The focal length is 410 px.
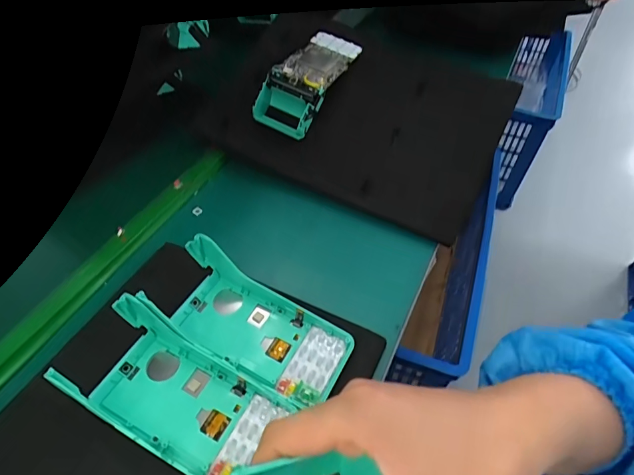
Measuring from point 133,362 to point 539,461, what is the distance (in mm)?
297

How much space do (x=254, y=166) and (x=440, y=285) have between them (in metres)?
0.698

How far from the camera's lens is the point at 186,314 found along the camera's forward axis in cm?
36.6

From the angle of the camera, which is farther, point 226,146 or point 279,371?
point 226,146

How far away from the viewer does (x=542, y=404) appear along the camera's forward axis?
0.214 meters

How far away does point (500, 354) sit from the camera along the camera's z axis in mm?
296

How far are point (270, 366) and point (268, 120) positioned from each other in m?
0.292

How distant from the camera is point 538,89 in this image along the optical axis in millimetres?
1582

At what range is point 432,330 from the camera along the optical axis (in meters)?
1.047

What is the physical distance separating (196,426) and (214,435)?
1.5cm

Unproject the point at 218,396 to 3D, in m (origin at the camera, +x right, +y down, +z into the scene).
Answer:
(-0.078, 0.125, 0.323)

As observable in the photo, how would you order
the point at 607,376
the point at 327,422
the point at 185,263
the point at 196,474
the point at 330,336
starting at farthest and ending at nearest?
the point at 185,263
the point at 330,336
the point at 196,474
the point at 607,376
the point at 327,422

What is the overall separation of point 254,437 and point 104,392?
0.125 m

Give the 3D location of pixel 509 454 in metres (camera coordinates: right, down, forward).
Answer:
(0.087, 0.098, 0.184)

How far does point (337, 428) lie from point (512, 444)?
81 mm

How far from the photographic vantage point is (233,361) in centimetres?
33.9

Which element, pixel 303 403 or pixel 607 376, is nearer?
pixel 607 376

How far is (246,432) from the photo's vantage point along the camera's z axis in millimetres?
305

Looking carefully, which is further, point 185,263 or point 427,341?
point 427,341

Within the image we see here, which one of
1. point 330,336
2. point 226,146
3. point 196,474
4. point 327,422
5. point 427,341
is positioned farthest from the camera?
point 427,341

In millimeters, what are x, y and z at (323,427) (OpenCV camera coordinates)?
(3, 84, 182)

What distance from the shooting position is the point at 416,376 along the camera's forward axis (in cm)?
78.4

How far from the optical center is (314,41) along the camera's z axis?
1.710 feet
